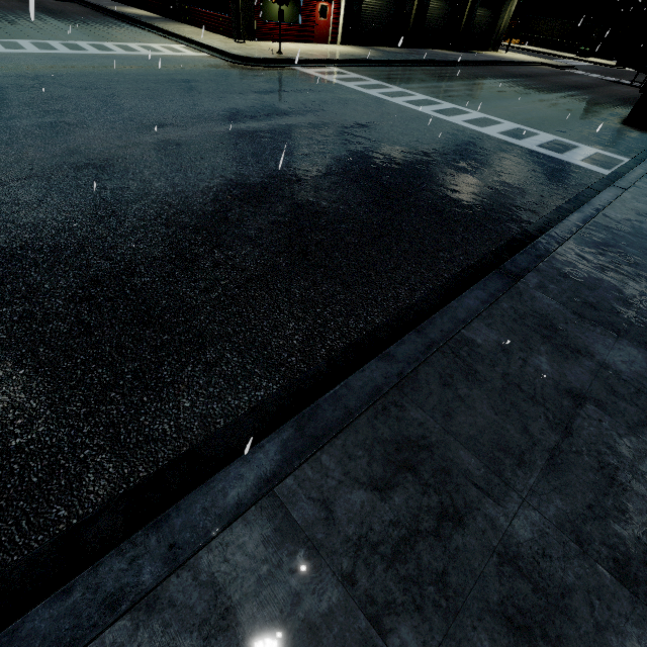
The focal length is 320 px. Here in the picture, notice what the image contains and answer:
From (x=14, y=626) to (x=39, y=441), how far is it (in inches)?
50.7

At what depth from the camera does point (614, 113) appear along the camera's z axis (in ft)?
55.5

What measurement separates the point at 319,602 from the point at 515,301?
3.82 m

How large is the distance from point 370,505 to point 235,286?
294 cm

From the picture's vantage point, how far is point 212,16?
2019cm

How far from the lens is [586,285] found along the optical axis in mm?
4555

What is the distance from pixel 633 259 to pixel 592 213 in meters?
1.58

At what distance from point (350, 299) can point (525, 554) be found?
2924 mm

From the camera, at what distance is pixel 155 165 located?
20.9 ft

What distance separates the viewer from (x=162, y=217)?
507cm

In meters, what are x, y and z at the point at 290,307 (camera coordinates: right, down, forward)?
(-0.40, -0.19, 3.96)

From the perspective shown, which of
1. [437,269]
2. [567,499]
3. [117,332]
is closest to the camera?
[567,499]

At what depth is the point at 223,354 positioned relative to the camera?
3.36m

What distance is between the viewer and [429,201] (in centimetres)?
660

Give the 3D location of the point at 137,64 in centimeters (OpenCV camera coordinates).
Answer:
(-724, -1012, 1262)

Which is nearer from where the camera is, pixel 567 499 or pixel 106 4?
pixel 567 499

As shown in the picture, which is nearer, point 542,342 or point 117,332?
point 117,332

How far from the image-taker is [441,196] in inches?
270

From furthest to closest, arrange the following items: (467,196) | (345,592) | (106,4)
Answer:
(106,4)
(467,196)
(345,592)

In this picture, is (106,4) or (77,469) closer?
(77,469)

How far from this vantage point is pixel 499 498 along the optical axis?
239 cm

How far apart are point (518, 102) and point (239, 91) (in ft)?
45.2

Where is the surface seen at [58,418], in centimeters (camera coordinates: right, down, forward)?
(-223, 79, 271)
